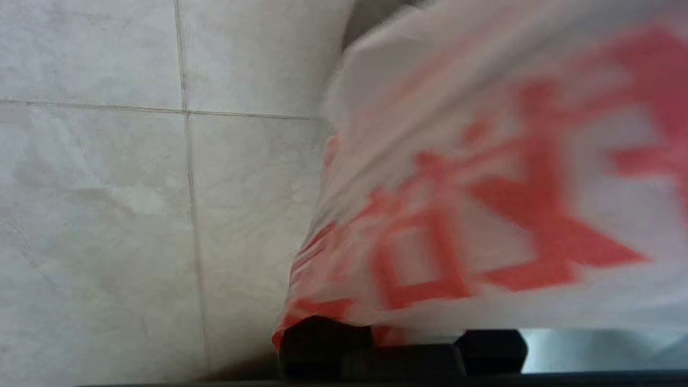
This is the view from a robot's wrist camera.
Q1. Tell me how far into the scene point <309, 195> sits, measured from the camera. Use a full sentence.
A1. Point <309, 195> sits 372 mm from the camera.

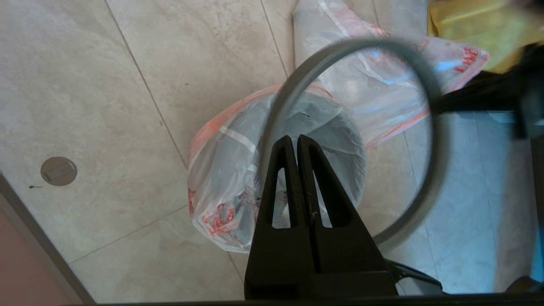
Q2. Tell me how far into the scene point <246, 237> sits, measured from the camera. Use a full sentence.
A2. Point <246, 237> sits 399 mm from the camera.

